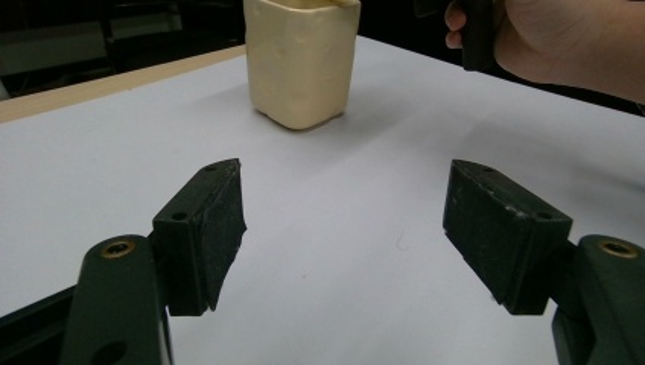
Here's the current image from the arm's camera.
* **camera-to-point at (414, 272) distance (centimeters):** 20.3
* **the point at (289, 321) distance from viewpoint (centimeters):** 17.3
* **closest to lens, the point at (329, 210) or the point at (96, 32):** point at (329, 210)
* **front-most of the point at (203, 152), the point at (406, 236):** point at (406, 236)
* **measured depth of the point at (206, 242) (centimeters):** 7.4
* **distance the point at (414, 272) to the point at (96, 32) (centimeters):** 165.3
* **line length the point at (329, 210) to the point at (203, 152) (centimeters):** 12.4
